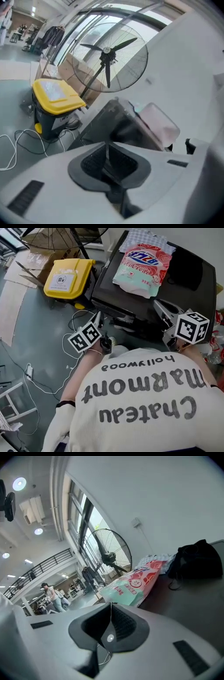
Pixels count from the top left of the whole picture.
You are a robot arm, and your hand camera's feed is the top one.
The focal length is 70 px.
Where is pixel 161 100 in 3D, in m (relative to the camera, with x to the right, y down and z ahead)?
(0.634, -0.147, 0.744)

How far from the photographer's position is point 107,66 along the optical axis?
55.7 centimetres

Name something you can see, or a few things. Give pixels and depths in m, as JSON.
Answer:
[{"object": "fan", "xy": [107, 51], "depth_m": 0.462}]

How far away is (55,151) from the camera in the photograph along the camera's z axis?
52.0 cm

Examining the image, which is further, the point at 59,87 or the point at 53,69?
the point at 53,69

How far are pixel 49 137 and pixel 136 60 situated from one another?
1.247m

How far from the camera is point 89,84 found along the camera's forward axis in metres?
0.690

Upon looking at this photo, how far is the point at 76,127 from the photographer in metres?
0.959

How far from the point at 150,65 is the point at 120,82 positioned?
20.47 inches

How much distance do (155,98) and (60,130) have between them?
1.222m

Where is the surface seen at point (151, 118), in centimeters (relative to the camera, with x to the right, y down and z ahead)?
(11.9, 1.9, 18.4)

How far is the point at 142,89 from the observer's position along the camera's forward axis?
793 mm

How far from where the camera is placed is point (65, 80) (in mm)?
812

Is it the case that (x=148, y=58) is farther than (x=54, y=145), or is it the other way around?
(x=148, y=58)

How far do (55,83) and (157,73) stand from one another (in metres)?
1.141

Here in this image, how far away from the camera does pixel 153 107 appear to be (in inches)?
7.22

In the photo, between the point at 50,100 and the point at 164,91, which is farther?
the point at 164,91

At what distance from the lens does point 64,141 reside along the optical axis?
2.245ft
